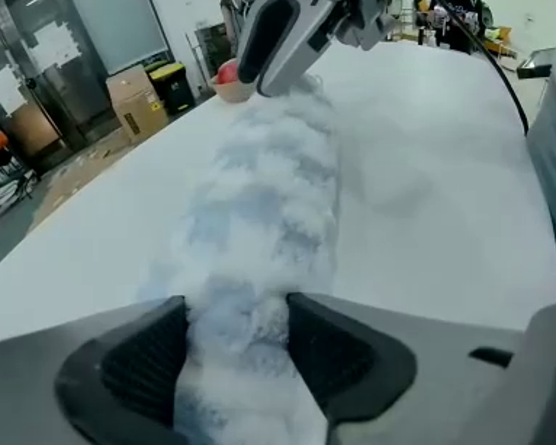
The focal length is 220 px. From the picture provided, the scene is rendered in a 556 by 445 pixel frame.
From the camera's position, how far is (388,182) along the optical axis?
217mm

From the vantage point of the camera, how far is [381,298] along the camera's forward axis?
15.2 cm

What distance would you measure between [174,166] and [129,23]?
335.3 cm

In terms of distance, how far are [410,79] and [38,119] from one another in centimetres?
374.9

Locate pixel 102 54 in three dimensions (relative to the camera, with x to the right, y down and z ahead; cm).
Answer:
(-221.8, -215.0, 175.3)

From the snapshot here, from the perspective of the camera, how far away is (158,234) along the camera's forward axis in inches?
7.62

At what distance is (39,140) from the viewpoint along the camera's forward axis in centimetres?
177.5

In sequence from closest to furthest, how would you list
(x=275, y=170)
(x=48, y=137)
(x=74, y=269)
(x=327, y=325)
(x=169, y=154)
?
(x=327, y=325) < (x=275, y=170) < (x=74, y=269) < (x=169, y=154) < (x=48, y=137)

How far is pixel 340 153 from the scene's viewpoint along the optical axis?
25.3cm

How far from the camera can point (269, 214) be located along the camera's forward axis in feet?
0.446

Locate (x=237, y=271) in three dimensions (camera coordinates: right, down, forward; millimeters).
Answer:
(-22, 27, 119)

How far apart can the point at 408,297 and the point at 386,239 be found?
0.049 metres

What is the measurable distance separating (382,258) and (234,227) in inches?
4.62

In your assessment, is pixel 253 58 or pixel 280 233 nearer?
pixel 280 233

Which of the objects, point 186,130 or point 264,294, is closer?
point 264,294

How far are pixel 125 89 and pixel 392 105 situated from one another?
2.743m

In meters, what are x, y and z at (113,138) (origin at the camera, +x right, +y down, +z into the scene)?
(-2.100, -1.042, 2.198)

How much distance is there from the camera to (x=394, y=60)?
1.517 feet

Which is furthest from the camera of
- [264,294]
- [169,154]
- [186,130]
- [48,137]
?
[48,137]

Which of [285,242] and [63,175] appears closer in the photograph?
[285,242]

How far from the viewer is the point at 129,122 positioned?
1901 mm

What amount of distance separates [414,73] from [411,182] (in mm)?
374

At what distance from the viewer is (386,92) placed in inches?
13.61
